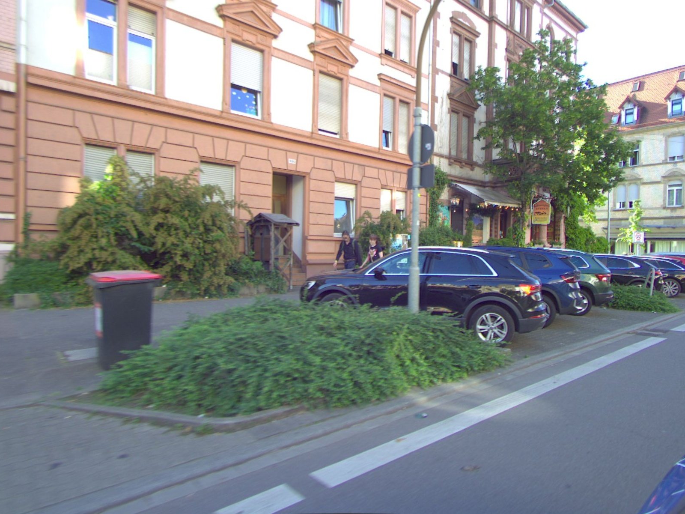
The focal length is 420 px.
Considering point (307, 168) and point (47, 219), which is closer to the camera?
point (47, 219)

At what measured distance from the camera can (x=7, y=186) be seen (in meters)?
9.26

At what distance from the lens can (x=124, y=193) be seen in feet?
31.9

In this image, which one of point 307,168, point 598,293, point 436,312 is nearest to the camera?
point 436,312

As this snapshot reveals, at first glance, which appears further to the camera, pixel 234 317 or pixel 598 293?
pixel 598 293

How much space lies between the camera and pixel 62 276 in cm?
874

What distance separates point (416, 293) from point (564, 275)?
4.01 metres

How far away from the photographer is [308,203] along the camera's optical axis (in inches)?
566

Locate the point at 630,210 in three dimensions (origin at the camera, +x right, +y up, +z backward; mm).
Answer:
(26215, 4122, -38255)

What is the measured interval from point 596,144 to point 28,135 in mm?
19076

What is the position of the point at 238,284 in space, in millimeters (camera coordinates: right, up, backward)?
(-2668, -672, -10930)

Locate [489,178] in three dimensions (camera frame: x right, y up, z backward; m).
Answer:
(7.34, 3.77, -21.00)

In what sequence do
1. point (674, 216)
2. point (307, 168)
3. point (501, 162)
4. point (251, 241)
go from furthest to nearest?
1. point (674, 216)
2. point (501, 162)
3. point (307, 168)
4. point (251, 241)

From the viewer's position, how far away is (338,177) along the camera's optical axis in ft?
49.7

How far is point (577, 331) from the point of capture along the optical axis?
8.21 meters

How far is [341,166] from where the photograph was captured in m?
15.1

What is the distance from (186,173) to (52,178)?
3081 mm

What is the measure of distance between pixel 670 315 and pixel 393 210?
9527 mm

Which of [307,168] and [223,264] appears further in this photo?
[307,168]

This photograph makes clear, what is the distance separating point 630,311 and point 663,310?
3.89 ft

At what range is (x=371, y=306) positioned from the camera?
21.6ft

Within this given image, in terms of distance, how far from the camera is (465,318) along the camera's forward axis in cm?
691

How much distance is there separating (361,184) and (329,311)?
1026cm
